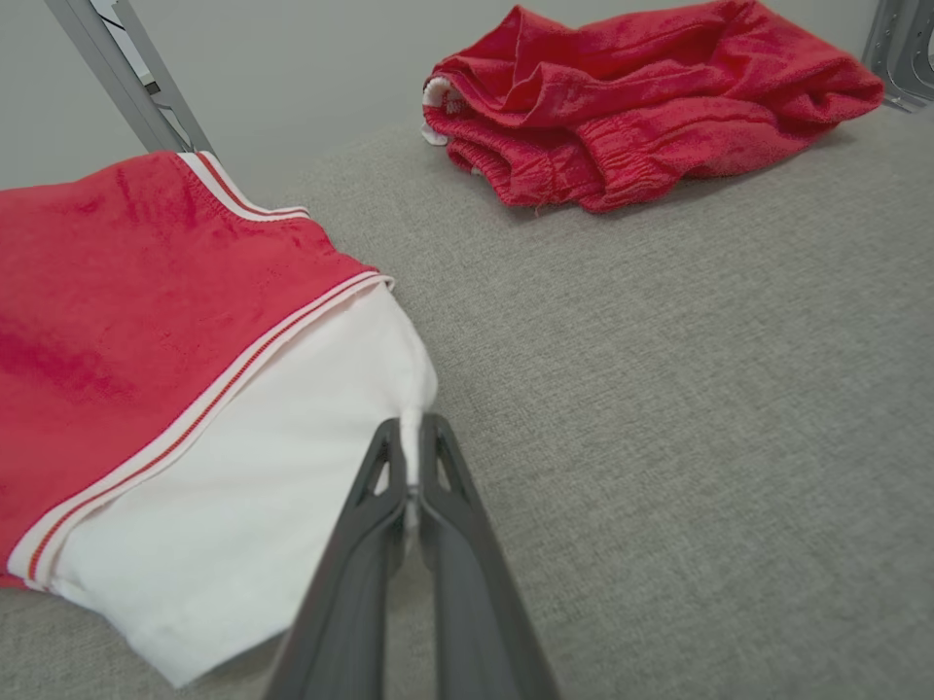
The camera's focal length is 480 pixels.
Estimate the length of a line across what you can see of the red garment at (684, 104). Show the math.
Physical span ≈ 19.2 cm
Edge pixels: (424, 113), (880, 98)
Apparent span = √((880 − 424)² + (113 − 98)²) = 456 px
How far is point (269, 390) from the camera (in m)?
0.16
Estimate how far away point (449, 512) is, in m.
0.07
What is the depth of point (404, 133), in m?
0.31
